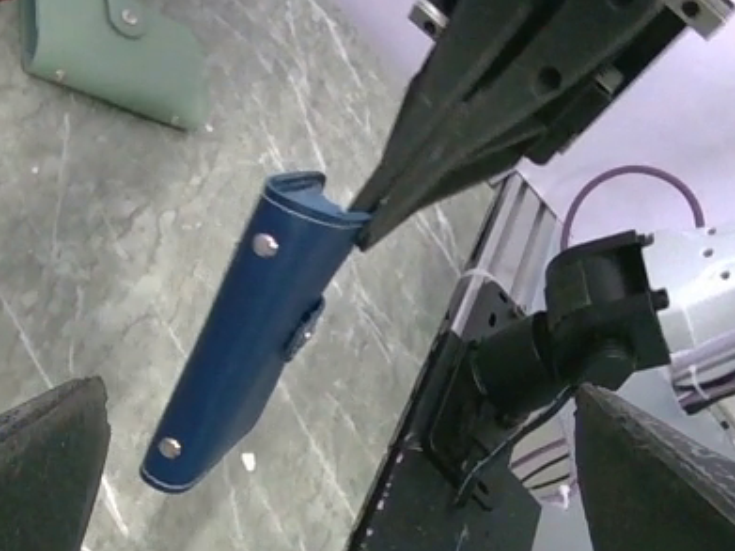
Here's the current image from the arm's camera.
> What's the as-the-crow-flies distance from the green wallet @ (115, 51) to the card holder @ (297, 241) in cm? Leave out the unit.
28.0
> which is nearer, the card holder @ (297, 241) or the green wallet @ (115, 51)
card holder
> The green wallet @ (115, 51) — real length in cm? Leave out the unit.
10.7
